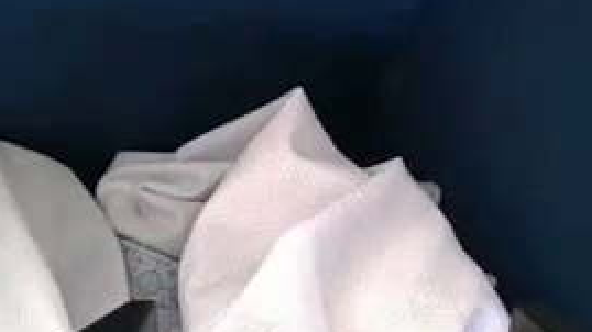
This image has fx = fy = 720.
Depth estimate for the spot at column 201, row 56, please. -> about 0.216 meters
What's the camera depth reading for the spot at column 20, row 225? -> about 0.188 meters
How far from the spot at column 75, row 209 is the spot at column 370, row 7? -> about 0.106 meters
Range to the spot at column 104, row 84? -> about 0.216 meters
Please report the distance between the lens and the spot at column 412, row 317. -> about 0.170 meters
